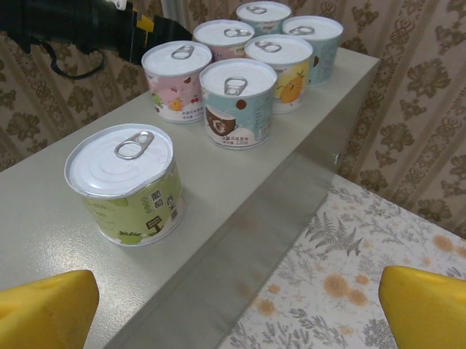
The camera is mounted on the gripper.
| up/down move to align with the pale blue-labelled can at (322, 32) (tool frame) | Up: 8 centimeters |
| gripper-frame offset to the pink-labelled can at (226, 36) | Left: 1 centimeter; up: 8 centimeters; forward: 31 centimeters |
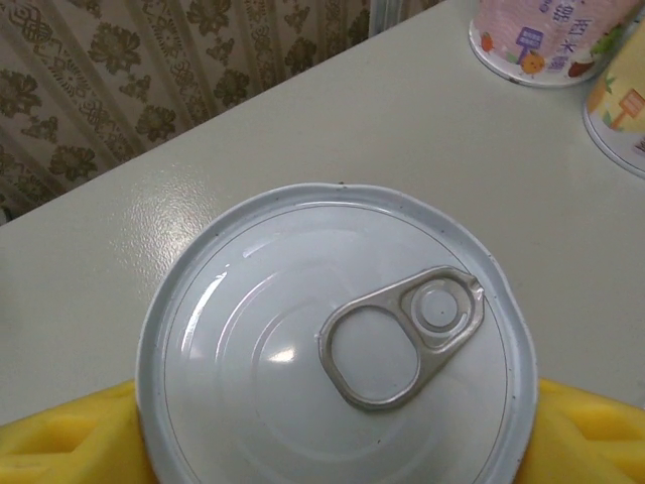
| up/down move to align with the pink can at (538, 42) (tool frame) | Up: 8 centimeters |
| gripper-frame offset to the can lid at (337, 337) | Right: 0 centimeters; up: 2 centimeters; back: 1 centimeter |
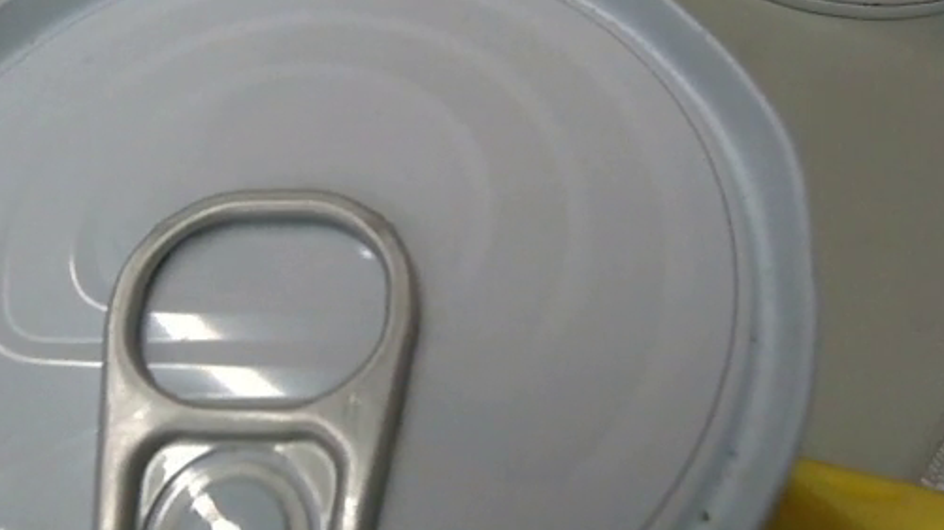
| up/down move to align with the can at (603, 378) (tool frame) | Up: 2 centimeters |
